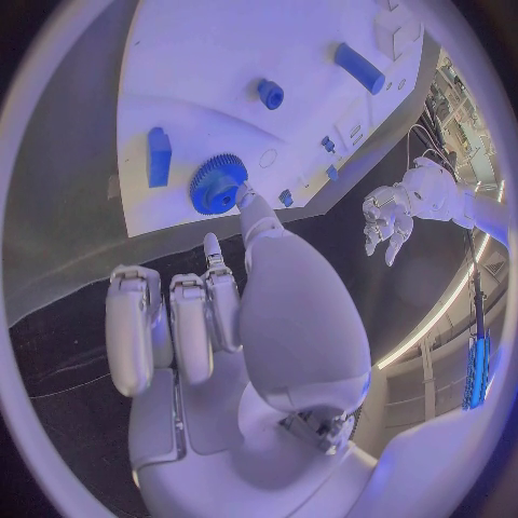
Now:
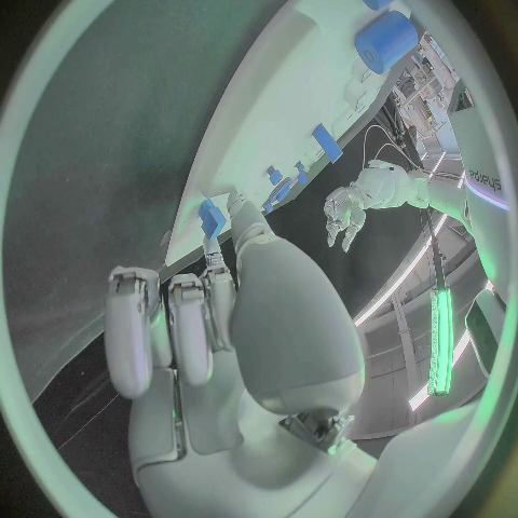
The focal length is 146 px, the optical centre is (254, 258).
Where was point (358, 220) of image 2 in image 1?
[405, 227]
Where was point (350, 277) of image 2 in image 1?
[380, 313]
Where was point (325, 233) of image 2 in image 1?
[357, 259]
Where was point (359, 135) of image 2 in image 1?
[399, 147]
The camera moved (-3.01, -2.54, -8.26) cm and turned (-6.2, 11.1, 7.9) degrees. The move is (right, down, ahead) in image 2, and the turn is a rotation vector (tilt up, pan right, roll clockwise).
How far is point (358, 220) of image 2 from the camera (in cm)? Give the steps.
In image 1: (405, 227)
Lens distortion: too large to triangulate
Estimated depth ≈ 29.7 cm
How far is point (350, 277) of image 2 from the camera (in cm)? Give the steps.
In image 1: (380, 313)
Lens distortion: too large to triangulate
Estimated depth ≈ 115.8 cm
